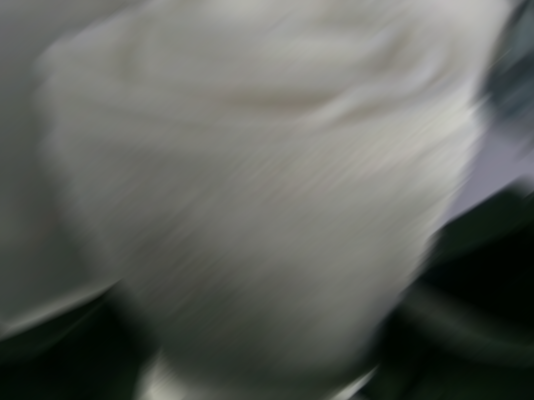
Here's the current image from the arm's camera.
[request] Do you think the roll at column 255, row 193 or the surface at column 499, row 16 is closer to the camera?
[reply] roll at column 255, row 193
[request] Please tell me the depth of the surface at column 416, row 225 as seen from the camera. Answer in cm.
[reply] 7.3
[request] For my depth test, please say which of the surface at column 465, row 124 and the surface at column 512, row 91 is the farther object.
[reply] surface at column 512, row 91
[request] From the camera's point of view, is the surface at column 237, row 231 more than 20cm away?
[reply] no
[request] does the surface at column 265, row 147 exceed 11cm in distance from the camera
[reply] no
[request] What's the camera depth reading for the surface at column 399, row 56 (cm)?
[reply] 7.6
